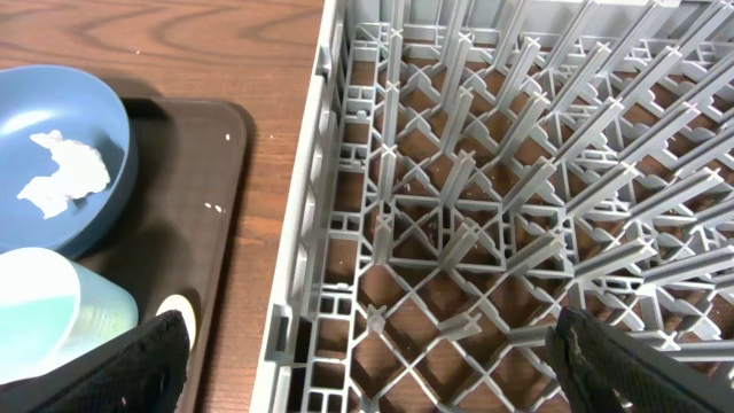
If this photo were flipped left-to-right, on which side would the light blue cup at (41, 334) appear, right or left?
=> right
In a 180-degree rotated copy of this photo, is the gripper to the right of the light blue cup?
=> no
